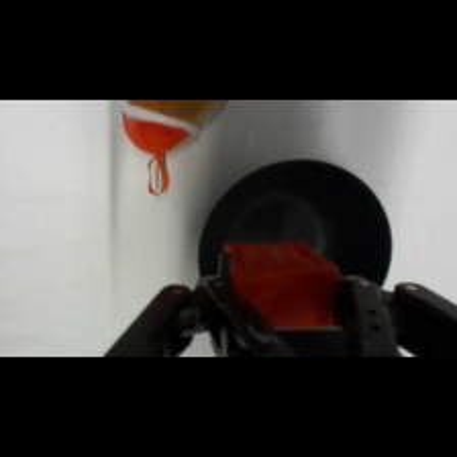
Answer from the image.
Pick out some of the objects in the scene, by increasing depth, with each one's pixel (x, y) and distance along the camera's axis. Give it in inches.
- orange plush toy: [156, 127]; 8.1 in
- black bowl: [325, 207]; 10.0 in

